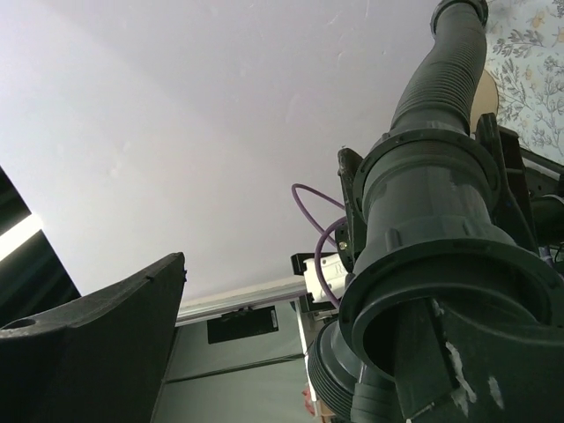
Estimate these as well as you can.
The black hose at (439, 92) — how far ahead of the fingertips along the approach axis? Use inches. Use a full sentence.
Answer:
Depth-wise, along the approach, the black hose at (439, 92) lies in front of the fingers by 4.1 inches.
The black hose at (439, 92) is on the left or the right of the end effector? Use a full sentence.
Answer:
Relative to my fingers, the black hose at (439, 92) is on my right.
